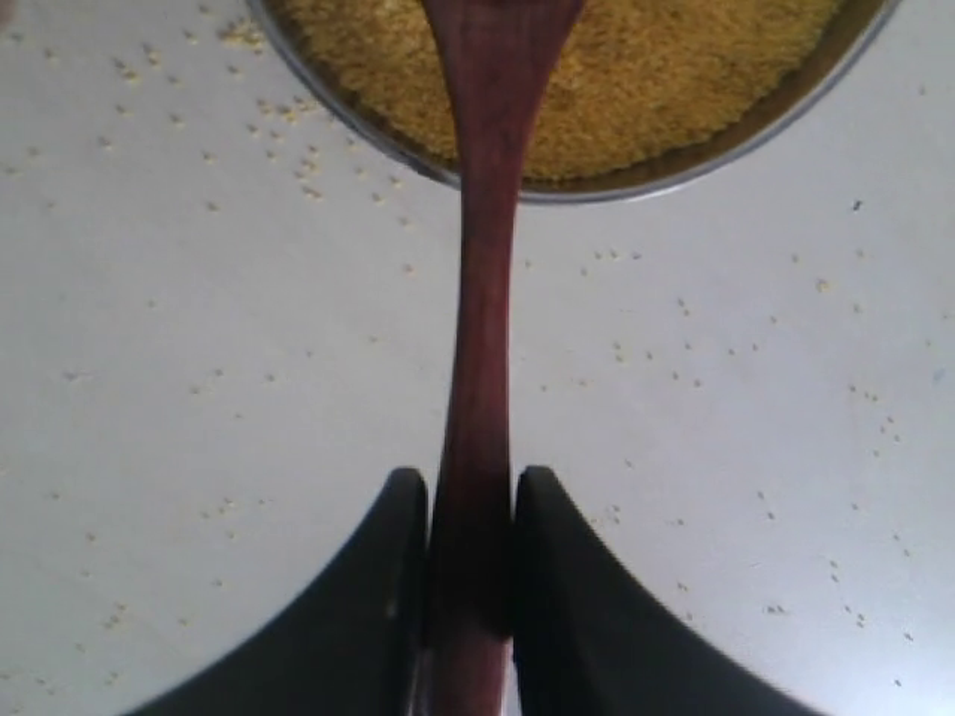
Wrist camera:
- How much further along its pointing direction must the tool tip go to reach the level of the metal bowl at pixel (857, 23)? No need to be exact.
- 6 centimeters
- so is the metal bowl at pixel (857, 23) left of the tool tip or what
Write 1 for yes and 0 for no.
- 0
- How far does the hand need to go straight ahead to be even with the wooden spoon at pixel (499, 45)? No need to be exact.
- 1 centimeter
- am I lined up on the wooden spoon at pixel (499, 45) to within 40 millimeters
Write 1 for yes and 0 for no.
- 0
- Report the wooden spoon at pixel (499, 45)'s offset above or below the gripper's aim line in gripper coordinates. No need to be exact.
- 7 centimeters up
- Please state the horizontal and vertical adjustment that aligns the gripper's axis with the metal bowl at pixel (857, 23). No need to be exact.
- 8 centimeters right, then 8 centimeters up
